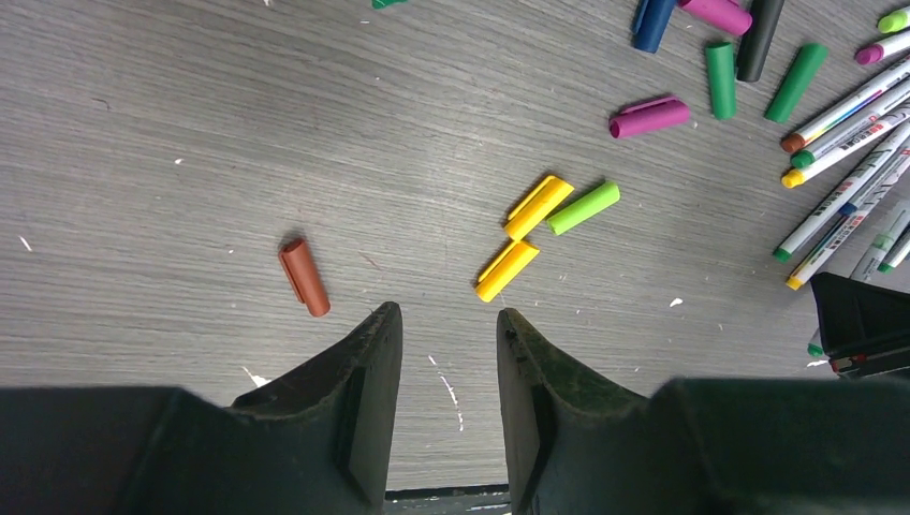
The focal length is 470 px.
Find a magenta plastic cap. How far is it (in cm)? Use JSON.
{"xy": [661, 113], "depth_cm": 23.8}
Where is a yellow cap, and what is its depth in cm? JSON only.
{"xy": [791, 179], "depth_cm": 29.5}
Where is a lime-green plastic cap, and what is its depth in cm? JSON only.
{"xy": [885, 24], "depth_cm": 25.9}
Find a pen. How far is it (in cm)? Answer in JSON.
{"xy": [874, 86], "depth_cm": 27.7}
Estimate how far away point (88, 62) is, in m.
0.165
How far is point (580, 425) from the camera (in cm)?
5.0
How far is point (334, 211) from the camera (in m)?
0.221
